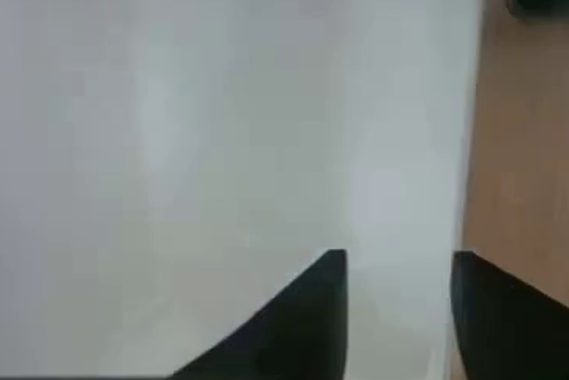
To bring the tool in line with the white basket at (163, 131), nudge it left.
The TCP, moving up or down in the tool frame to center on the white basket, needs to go 4 millimeters up.
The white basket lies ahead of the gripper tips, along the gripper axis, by 104 millimeters.
